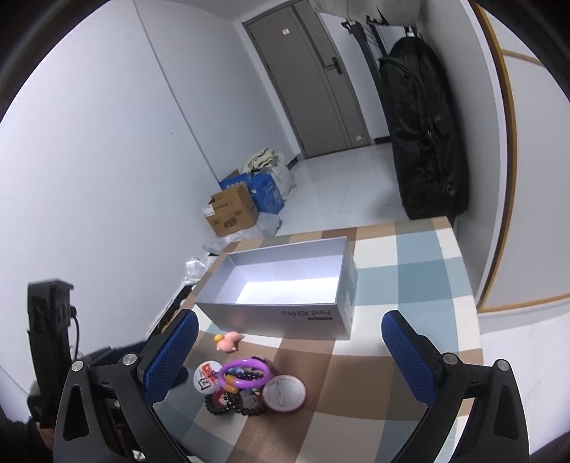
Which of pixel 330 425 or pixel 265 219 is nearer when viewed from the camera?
pixel 330 425

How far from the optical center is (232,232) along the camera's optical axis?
126.0 centimetres

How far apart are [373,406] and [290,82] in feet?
8.78

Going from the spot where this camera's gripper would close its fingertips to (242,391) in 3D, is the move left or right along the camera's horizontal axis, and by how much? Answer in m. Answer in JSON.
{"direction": "left", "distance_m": 0.047}

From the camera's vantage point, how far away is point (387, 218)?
1.04m

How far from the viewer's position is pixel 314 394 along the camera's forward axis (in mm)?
171

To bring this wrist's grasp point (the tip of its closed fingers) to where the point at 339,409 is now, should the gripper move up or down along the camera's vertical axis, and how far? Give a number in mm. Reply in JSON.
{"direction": "down", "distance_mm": 104}

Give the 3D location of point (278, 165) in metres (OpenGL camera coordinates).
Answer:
(-0.093, 0.616, -1.572)

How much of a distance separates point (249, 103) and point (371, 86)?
126.5 cm

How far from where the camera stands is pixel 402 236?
11.50 inches

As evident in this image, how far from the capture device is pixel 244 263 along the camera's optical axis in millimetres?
322

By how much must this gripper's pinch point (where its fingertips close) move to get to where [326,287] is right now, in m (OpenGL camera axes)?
(0.045, -0.015, -0.147)

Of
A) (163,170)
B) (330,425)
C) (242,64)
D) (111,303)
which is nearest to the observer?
(330,425)

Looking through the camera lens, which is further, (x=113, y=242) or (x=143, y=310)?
(x=143, y=310)

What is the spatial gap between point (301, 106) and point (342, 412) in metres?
2.63

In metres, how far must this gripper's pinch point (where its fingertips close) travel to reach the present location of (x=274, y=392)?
0.11

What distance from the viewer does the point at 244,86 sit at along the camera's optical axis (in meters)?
1.69

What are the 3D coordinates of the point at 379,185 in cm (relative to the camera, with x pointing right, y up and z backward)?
(58.9, 41.4, -134.3)

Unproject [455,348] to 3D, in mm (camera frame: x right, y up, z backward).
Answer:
(149, -91, -143)

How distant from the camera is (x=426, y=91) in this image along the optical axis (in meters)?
0.27

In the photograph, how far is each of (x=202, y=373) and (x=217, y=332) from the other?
0.08 meters

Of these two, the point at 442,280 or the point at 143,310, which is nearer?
the point at 442,280

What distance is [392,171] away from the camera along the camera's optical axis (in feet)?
4.74

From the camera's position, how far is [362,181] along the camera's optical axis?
1486 mm

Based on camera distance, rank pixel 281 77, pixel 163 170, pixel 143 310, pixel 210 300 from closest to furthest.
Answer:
pixel 210 300
pixel 143 310
pixel 163 170
pixel 281 77

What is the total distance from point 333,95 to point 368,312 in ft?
7.98

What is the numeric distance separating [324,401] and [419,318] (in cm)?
12.2
